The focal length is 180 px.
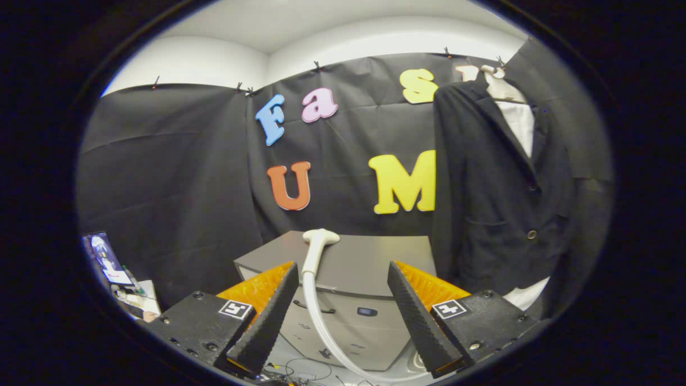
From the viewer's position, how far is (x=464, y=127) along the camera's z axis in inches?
12.19

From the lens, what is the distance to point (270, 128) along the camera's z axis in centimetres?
98.2

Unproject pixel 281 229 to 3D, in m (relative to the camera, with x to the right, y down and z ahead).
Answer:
(-0.376, 0.257, 1.041)

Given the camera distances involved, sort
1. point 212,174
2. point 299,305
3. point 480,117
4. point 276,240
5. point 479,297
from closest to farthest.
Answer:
point 479,297
point 480,117
point 299,305
point 276,240
point 212,174

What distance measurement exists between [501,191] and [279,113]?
3.718 feet

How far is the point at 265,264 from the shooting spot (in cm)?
41.7

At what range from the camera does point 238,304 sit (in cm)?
6.4

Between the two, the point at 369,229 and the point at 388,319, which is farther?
the point at 369,229

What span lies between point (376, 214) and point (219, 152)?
985 mm

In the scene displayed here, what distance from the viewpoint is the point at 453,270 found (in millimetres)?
356

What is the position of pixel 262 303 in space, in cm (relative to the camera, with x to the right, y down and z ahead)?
(-4.6, 7.1, 7.6)

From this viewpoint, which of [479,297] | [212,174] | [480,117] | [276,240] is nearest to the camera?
[479,297]

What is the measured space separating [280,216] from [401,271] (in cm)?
102.0

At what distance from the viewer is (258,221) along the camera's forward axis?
43.06 inches

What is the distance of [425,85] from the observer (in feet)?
2.246

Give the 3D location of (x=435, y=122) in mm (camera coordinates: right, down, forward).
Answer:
(226, -201, 375)

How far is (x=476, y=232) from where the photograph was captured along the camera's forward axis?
12.12 inches

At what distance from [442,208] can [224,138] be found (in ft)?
3.861

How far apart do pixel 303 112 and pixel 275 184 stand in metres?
0.510

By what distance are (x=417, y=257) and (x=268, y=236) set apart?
96.0 centimetres

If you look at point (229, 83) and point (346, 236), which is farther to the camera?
point (229, 83)

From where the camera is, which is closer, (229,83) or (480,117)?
(480,117)

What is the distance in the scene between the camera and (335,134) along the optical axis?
879mm
